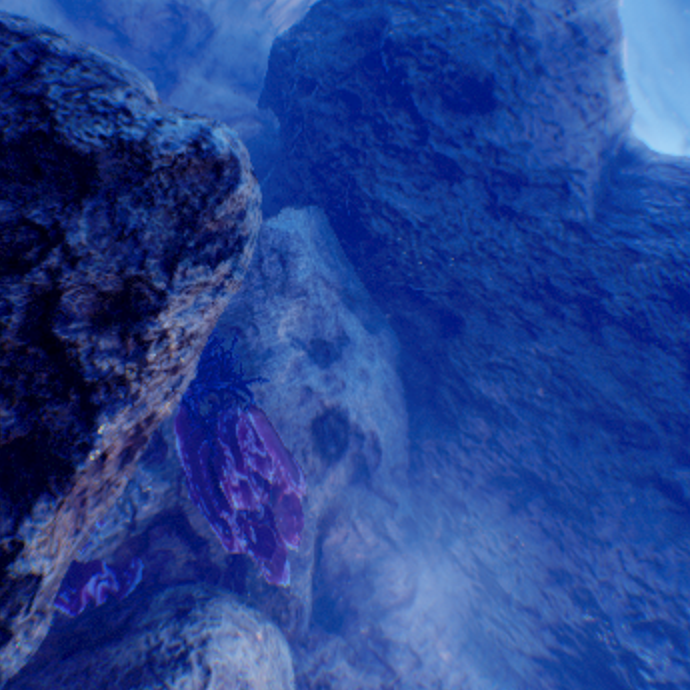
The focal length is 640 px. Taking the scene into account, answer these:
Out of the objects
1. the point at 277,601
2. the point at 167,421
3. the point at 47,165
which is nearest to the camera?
the point at 47,165

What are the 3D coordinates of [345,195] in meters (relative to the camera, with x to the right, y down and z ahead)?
(-0.03, -1.66, 6.87)

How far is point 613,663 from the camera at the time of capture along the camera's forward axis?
6287 mm

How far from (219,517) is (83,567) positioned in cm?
103

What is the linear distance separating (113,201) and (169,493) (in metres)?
3.29

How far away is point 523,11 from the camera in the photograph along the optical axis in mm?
6147

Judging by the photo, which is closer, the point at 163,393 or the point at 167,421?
the point at 163,393

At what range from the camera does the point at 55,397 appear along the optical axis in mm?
2565

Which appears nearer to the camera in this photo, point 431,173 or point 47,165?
point 47,165

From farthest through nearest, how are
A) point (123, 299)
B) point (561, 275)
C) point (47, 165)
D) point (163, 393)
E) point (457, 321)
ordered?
point (457, 321) → point (561, 275) → point (163, 393) → point (123, 299) → point (47, 165)

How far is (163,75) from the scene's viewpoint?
9169mm

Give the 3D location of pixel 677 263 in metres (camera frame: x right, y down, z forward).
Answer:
(2.92, -0.77, 6.06)

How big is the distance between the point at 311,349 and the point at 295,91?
3330mm

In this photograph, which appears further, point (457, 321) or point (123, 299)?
point (457, 321)

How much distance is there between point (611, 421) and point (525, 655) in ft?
7.62

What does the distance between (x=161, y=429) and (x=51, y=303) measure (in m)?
2.90

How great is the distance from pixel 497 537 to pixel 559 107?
4316 mm

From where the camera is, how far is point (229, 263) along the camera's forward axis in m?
2.86

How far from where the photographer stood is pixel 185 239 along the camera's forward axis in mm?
2619

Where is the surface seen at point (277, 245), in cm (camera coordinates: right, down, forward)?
(-70, -102, 629)

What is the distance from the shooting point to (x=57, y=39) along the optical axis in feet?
9.47

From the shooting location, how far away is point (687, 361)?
617 cm

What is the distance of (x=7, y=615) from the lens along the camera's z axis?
9.23ft
